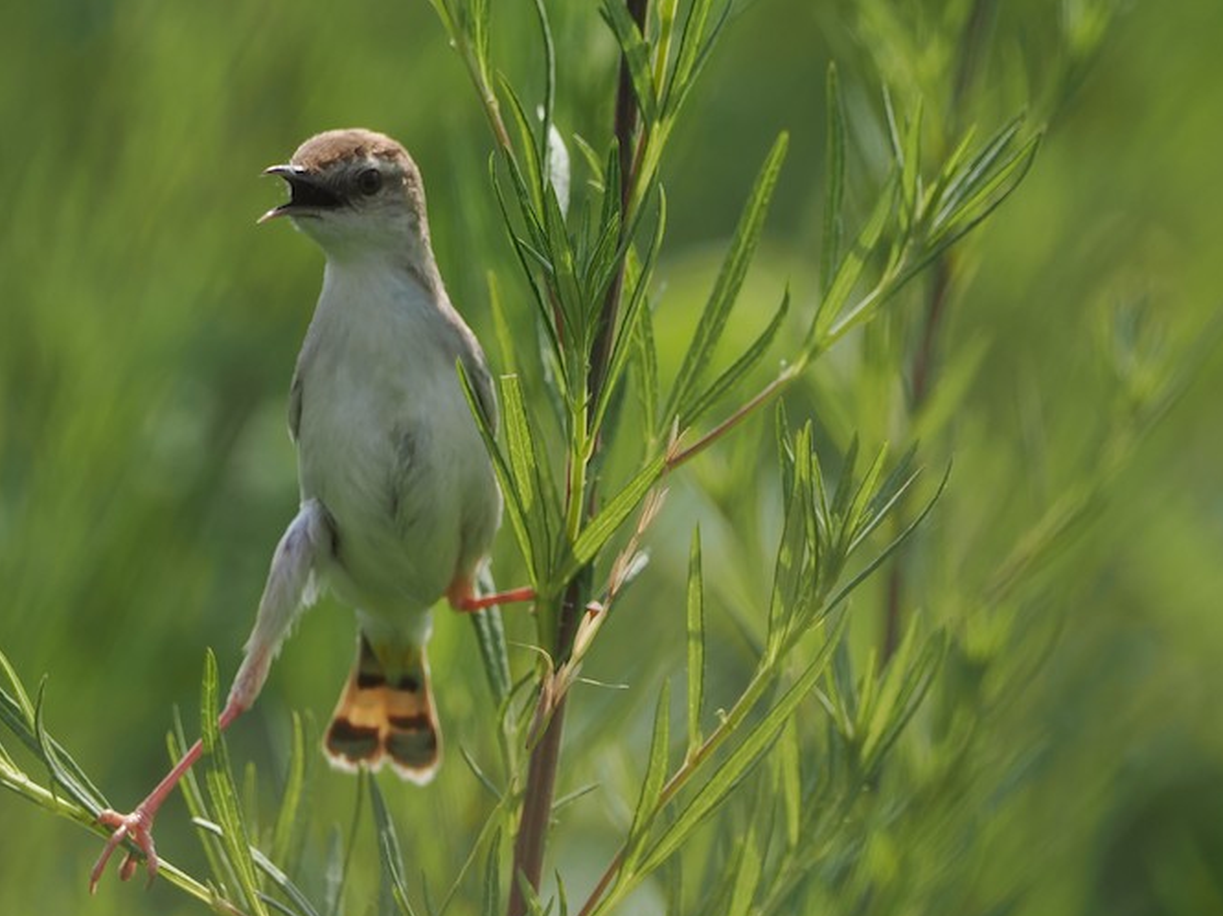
The narrow green leaf at (x=729, y=278): how long in inches? Reply in plain English.
The true length of the narrow green leaf at (x=729, y=278), not its pixel size, is 1.7 inches.
How wide does the perched bird at (x=372, y=468) measure in inches? Reply in plain English.
A grasp on the perched bird at (x=372, y=468) requires a jaw opening of about 1.2 inches.
